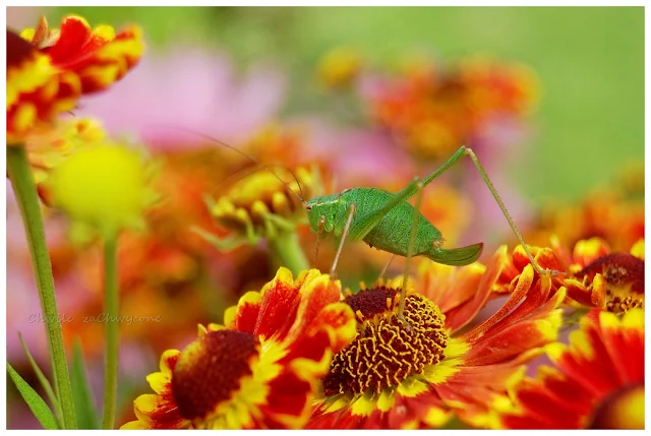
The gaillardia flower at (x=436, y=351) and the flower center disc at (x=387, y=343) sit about 0.5 centimetres from each other.
